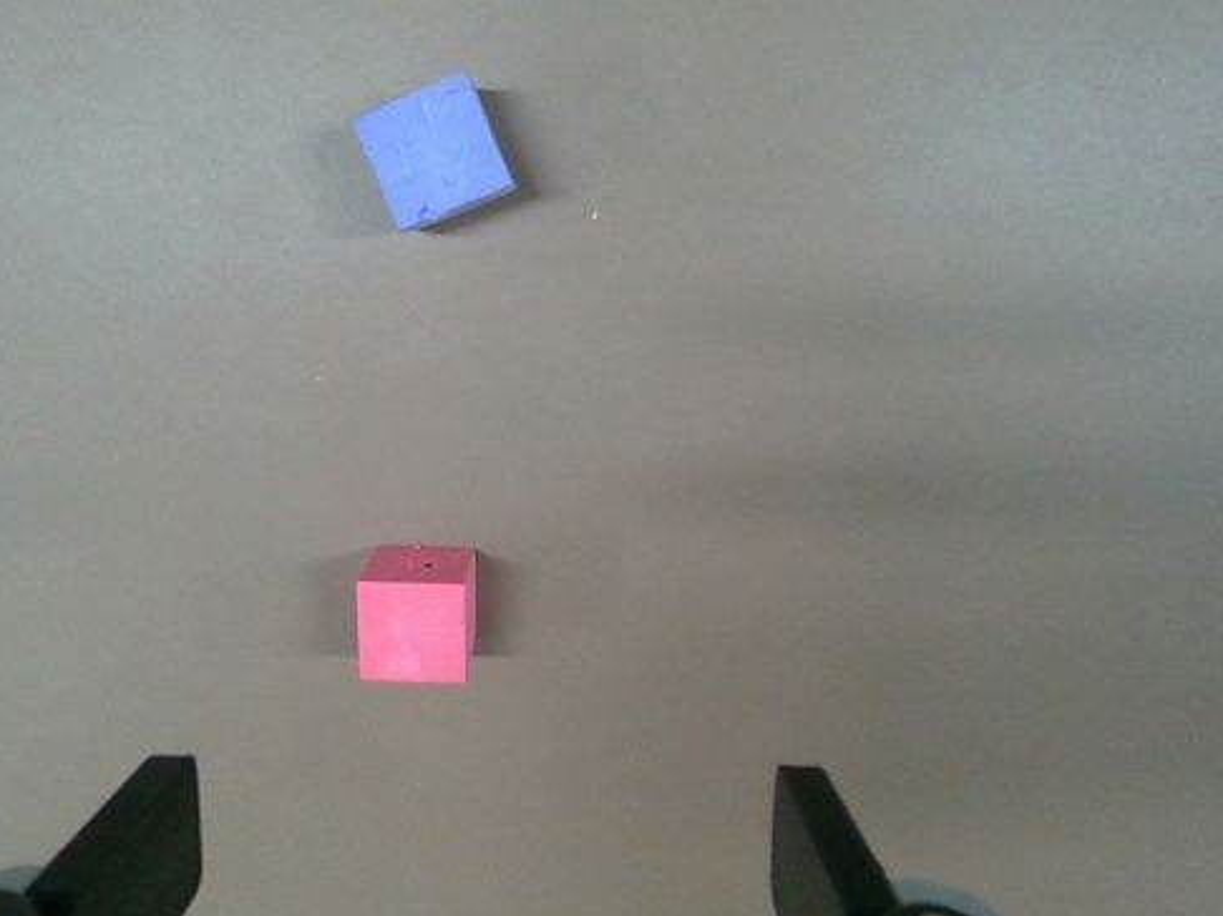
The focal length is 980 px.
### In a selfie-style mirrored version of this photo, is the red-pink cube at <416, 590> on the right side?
yes

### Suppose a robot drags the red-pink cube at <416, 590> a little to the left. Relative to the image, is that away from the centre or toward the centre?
away from the centre

